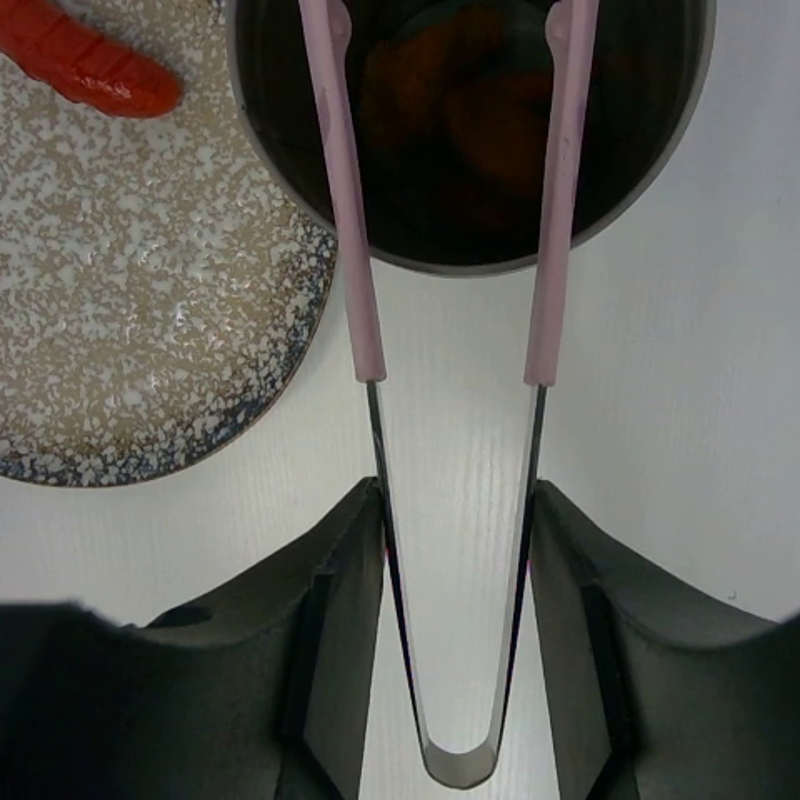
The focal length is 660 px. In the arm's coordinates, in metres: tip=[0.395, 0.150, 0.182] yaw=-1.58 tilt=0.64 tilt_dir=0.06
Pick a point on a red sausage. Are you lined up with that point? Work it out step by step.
Red sausage: at (70, 59)
Spot straight below the gripper: (480, 365)
Gap right in the picture ≈ -0.160 m
Gap up in the picture ≈ 0.130 m
Picture right, in the arm's axes = (cos(yaw), sin(yaw)) = (cos(-1.58), sin(-1.58)) = (-0.009, -1.000)
Picture up, in the arm's axes = (-sin(yaw), cos(yaw)) = (1.000, -0.009)
Move = gap right × picture right + gap up × picture up = -0.160 × (-0.009, -1.000) + 0.130 × (1.000, -0.009) = (0.131, 0.159) m
New position = tip + move = (0.395, 0.150) + (0.131, 0.159) = (0.526, 0.309) m
Length of the move = √(0.131² + 0.159²) = 0.206 m
Lined up (within 0.02 m)? 0.206 ≥ 0.02, so no
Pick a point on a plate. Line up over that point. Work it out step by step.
Plate: at (124, 300)
Spot straight below the gripper: (480, 365)
Gap right in the picture ≈ -0.168 m
Gap up in the picture ≈ 0.033 m
Picture right, in the arm's axes = (cos(yaw), sin(yaw)) = (cos(-1.58), sin(-1.58)) = (-0.009, -1.000)
Picture up, in the arm's axes = (-sin(yaw), cos(yaw)) = (1.000, -0.009)
Move = gap right × picture right + gap up × picture up = -0.168 × (-0.009, -1.000) + 0.033 × (1.000, -0.009) = (0.035, 0.168) m
New position = tip + move = (0.395, 0.150) + (0.035, 0.168) = (0.430, 0.318) m
Length of the move = √(0.035² + 0.168²) = 0.172 m
Lined up before the move (within 0.02 m)? 0.172 ≥ 0.02, so no
